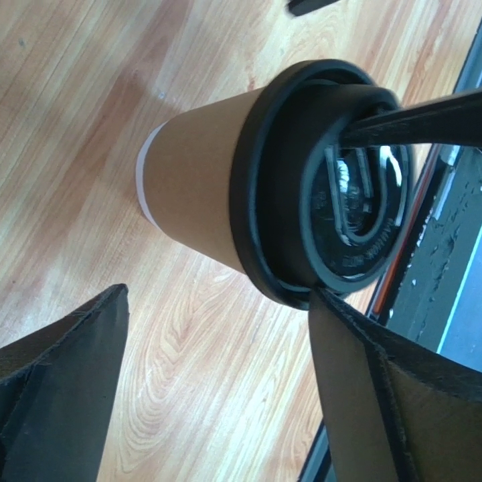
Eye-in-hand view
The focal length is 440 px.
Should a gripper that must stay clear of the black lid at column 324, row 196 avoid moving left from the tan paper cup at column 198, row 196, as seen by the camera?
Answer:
no
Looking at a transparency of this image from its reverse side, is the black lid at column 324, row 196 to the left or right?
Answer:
left
